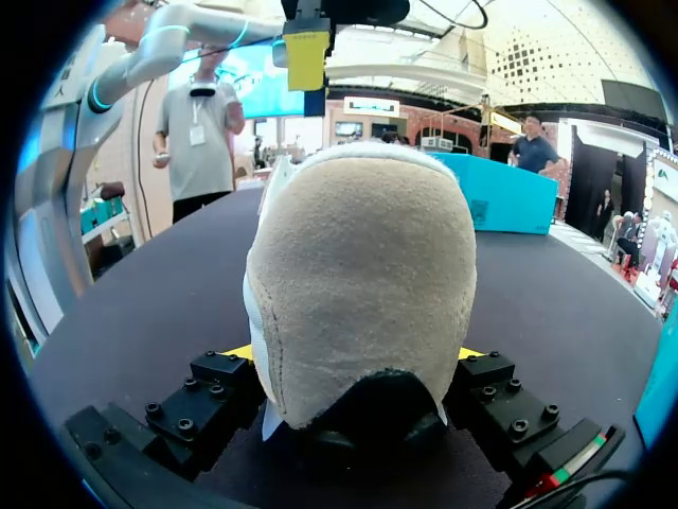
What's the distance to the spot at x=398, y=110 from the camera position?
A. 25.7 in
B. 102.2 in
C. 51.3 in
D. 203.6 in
D. 203.6 in
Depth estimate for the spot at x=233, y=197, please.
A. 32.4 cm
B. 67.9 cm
B. 67.9 cm
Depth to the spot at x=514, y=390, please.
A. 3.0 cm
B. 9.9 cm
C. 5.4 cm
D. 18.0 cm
C. 5.4 cm
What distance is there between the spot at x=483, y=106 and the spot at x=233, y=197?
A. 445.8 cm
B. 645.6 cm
B. 645.6 cm
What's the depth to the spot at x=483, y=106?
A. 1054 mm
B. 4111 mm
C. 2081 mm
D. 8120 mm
B. 4111 mm
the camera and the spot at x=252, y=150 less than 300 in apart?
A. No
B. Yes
B. Yes
